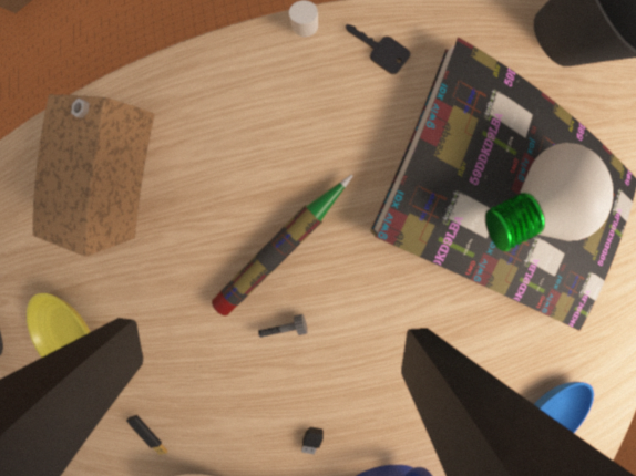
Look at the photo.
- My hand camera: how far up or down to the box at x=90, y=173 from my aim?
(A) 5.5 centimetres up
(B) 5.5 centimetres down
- (A) 5.5 centimetres up
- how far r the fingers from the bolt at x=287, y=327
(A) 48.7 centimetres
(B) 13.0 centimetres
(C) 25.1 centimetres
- (B) 13.0 centimetres
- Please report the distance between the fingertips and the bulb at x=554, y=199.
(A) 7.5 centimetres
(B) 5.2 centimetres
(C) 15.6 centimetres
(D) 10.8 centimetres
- (C) 15.6 centimetres
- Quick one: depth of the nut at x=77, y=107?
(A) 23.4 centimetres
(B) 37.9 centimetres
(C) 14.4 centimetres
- (C) 14.4 centimetres
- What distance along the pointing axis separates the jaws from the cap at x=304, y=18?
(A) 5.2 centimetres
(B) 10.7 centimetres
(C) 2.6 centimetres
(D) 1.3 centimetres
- (B) 10.7 centimetres
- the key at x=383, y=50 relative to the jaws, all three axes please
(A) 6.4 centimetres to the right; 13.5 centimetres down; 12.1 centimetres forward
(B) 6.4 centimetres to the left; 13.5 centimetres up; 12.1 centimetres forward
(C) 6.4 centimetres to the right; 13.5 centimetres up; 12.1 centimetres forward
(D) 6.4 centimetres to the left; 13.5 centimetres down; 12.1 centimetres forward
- (C) 6.4 centimetres to the right; 13.5 centimetres up; 12.1 centimetres forward
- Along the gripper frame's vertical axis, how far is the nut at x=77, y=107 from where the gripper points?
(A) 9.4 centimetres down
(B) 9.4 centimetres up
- (B) 9.4 centimetres up
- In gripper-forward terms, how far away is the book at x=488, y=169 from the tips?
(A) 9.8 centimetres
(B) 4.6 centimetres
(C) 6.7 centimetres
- (A) 9.8 centimetres
